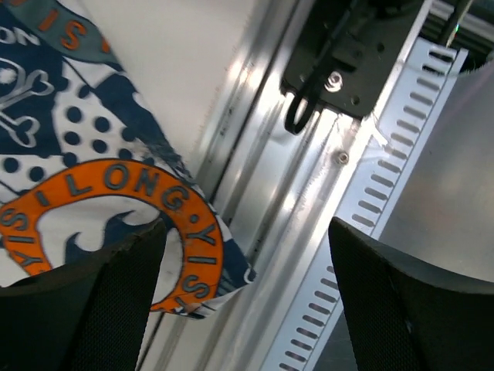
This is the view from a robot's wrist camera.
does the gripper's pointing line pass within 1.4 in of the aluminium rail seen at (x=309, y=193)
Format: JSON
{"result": false}

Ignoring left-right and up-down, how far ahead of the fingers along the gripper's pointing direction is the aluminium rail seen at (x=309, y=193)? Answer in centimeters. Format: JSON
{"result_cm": 6.3}

